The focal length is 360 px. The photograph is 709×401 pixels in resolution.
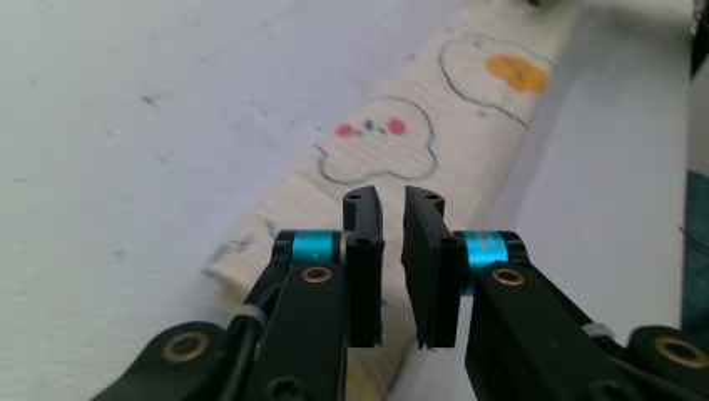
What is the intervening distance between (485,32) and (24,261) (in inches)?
9.81

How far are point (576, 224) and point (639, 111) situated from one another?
121mm

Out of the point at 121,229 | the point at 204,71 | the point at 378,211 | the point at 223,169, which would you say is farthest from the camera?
the point at 204,71

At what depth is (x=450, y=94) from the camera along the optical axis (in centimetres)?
18.0

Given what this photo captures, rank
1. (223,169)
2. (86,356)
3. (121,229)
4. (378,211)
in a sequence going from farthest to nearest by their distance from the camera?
(223,169) → (121,229) → (86,356) → (378,211)

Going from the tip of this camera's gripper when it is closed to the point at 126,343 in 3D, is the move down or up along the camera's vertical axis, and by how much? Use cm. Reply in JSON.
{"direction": "down", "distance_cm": 4.0}

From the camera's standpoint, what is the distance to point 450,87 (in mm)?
182

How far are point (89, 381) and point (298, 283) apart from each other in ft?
0.314

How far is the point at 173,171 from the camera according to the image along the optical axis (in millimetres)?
163

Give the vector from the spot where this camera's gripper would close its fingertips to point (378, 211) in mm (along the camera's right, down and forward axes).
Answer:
(-4, -5, -22)

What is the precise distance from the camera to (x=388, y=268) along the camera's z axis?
0.111 meters

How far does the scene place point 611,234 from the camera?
172 mm

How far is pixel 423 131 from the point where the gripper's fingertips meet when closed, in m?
0.067

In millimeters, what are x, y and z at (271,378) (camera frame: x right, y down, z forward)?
(-11, 23, 47)

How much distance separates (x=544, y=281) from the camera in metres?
0.071

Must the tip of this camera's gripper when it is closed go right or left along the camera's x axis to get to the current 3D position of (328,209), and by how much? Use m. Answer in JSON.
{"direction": "left", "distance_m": 0.019}

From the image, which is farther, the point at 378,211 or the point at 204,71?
the point at 204,71

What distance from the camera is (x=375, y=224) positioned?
84 millimetres

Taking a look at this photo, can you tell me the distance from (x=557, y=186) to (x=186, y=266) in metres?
0.178

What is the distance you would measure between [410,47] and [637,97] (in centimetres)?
15.6

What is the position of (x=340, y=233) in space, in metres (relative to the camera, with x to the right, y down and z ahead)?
(-0.003, 0.008, 0.085)

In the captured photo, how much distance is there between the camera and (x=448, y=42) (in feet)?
0.673

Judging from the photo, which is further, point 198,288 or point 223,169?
point 223,169

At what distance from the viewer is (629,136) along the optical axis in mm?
216

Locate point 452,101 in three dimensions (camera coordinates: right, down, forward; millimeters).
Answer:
(48, -49, 177)

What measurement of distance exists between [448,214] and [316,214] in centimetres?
5.0
